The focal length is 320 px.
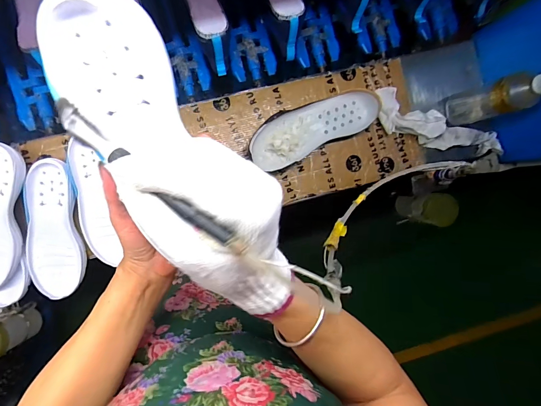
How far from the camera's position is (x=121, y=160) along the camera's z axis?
187mm

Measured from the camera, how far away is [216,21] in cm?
55.8

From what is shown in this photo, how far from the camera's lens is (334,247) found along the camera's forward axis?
17.10 inches

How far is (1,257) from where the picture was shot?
0.493m

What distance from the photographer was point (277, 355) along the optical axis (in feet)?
1.026

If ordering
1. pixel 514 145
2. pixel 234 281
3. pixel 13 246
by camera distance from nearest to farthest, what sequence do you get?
1. pixel 234 281
2. pixel 13 246
3. pixel 514 145

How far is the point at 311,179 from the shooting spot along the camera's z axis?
0.658m

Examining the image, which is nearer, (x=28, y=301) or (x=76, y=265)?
(x=76, y=265)

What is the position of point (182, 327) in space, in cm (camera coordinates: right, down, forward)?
(-10.5, 14.6, 36.8)

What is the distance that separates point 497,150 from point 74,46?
32.32 inches

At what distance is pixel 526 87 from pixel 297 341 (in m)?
0.580

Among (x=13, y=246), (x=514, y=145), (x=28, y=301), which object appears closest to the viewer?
(x=13, y=246)

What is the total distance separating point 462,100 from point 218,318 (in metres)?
0.650

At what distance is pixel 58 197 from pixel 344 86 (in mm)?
587

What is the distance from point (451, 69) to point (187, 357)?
77.9cm

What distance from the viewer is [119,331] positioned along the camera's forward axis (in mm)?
304

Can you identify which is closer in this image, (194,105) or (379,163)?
(194,105)

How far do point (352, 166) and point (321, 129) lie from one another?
102mm

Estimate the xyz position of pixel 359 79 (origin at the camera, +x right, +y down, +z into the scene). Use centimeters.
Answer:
(17.7, -25.2, 67.7)

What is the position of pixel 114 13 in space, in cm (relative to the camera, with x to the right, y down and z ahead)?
(-10.6, -12.8, 20.5)

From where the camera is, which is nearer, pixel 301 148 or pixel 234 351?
pixel 234 351

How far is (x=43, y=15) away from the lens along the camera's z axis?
7.51 inches

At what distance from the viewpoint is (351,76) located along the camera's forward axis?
67.2 cm
